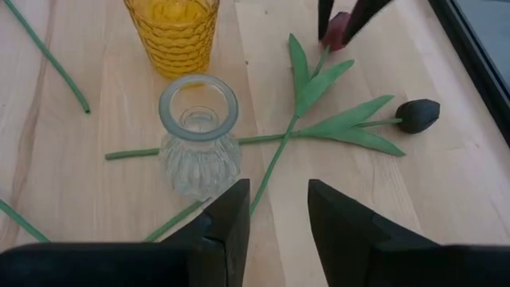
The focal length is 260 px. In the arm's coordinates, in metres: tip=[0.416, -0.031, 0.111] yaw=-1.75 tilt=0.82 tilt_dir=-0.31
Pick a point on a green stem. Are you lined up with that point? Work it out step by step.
Green stem: at (52, 58)
Where the gripper would land if it went straight down: (249, 228)
Error right in the image ≈ -0.189 m
Error up in the image ≈ 0.144 m
Image right, in the arm's axes = (cos(yaw), sin(yaw)) = (cos(-1.75), sin(-1.75)) = (-0.178, -0.984)
Image up, in the arm's axes = (-sin(yaw), cos(yaw)) = (0.984, -0.178)
Move = error right * image right + error up * image up = -0.189 * (-0.178, -0.984) + 0.144 * (0.984, -0.178) = (0.175, 0.160) m
New position = tip + move = (0.416, -0.031) + (0.175, 0.160) = (0.591, 0.129) m
Length of the move = sqrt(0.175^2 + 0.160^2) = 0.237 m
Lined up (within 0.02 m)? 0.237 >= 0.02, so no
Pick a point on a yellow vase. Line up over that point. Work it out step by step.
Yellow vase: at (174, 22)
Where the gripper would land if it went straight down: (249, 228)
Error right in the image ≈ -0.068 m
Error up in the image ≈ 0.136 m
Image right, in the arm's axes = (cos(yaw), sin(yaw)) = (cos(-1.75), sin(-1.75)) = (-0.178, -0.984)
Image up, in the arm's axes = (-sin(yaw), cos(yaw)) = (0.984, -0.178)
Move = error right * image right + error up * image up = -0.068 * (-0.178, -0.984) + 0.136 * (0.984, -0.178) = (0.146, 0.043) m
New position = tip + move = (0.416, -0.031) + (0.146, 0.043) = (0.562, 0.012) m
Length of the move = sqrt(0.146^2 + 0.043^2) = 0.152 m
Lined up already (within 0.02 m)? 0.152 >= 0.02, so no
